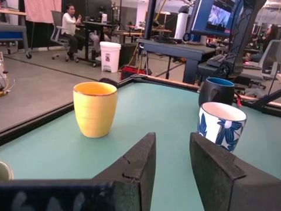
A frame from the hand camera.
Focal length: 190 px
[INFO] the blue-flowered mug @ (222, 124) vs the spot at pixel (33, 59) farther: the spot at pixel (33, 59)
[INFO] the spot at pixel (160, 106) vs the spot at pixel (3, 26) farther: the spot at pixel (3, 26)
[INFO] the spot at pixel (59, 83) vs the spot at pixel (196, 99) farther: the spot at pixel (59, 83)
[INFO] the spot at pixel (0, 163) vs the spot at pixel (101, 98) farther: the spot at pixel (101, 98)
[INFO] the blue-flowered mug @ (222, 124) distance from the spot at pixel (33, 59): 467.6 cm
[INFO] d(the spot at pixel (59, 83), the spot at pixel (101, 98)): 291.2 cm
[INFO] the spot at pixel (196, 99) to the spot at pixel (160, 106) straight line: 17.0 cm
